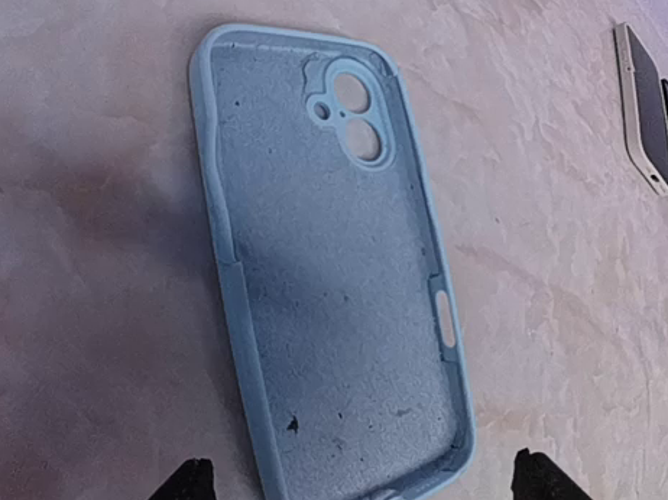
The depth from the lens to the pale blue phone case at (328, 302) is 6.0 inches.
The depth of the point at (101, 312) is 4.5 inches.
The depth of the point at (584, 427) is 9.0 inches.
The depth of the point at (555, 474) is 3.1 inches.
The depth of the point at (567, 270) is 9.4 inches.
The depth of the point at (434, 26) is 8.3 inches.
